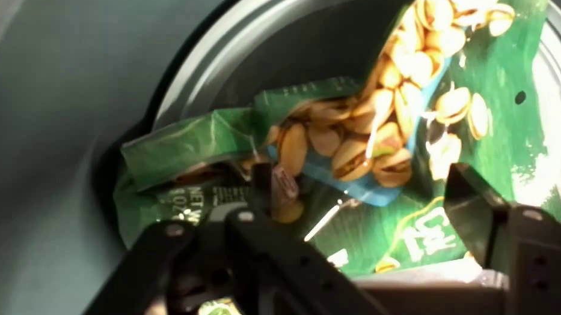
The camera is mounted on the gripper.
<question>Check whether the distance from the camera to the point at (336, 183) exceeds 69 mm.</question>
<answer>yes</answer>
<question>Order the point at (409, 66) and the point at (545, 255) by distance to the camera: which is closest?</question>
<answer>the point at (545, 255)</answer>
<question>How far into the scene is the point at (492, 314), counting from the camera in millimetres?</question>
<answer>around 89 mm</answer>
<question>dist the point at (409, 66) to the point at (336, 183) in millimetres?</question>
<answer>around 47 mm</answer>
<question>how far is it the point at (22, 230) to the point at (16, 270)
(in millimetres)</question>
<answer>around 14 mm</answer>
